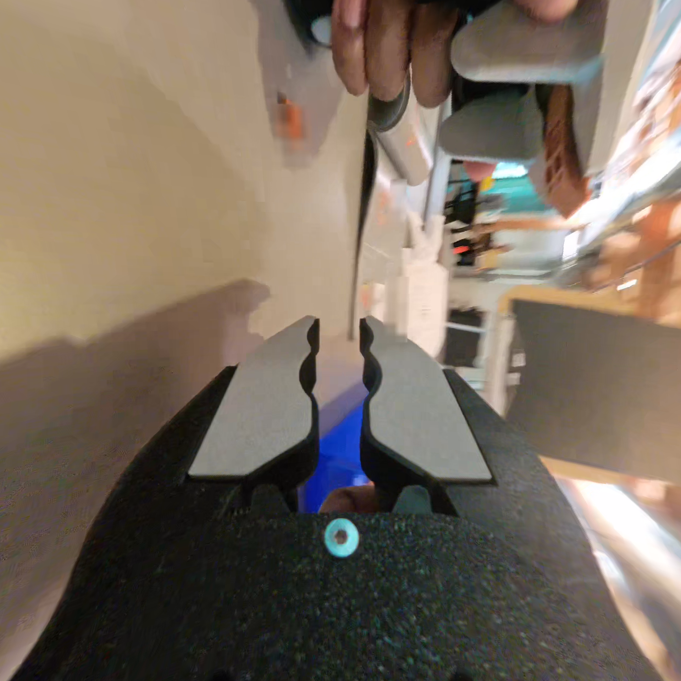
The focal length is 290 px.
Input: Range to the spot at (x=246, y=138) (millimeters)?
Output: 136 millimeters.
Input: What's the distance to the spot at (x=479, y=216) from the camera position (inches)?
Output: 160.7 inches.
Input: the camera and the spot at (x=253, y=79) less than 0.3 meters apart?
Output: Yes.
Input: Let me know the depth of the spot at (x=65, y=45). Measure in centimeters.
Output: 7.7 centimeters.
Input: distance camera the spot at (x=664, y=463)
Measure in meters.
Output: 0.498 meters.
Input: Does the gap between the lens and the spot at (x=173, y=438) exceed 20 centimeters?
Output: No.
